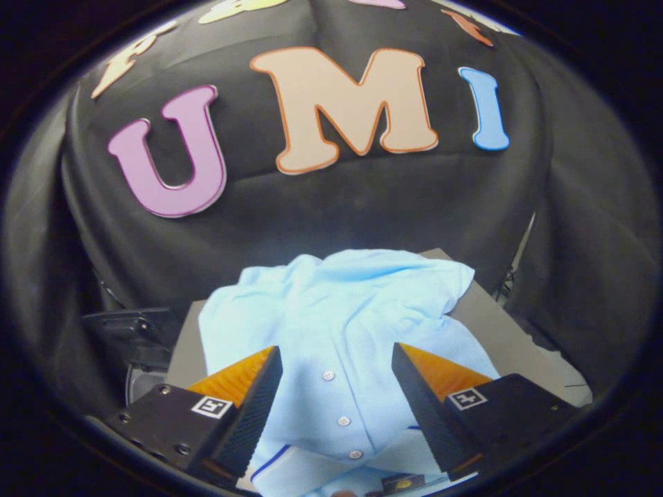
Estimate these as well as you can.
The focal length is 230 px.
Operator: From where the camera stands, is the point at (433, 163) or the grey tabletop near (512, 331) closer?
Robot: The grey tabletop near (512, 331)
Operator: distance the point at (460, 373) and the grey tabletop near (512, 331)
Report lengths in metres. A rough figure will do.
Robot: 0.13 m
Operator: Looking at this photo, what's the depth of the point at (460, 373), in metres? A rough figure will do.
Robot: 0.09 m
